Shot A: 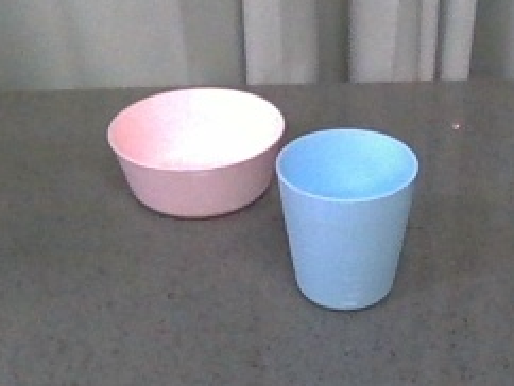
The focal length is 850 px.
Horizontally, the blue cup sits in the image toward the right.
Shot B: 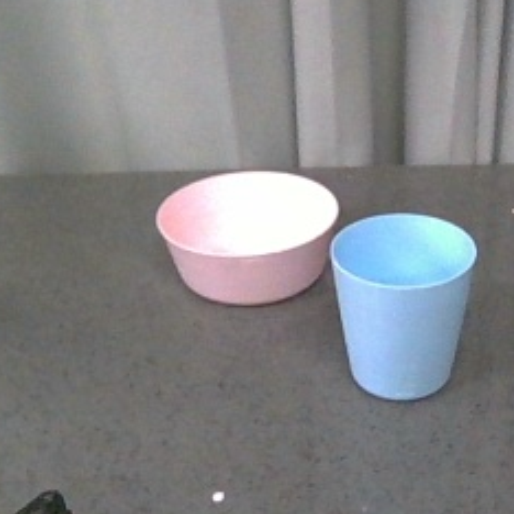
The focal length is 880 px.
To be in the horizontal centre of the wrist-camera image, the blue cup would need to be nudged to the left.
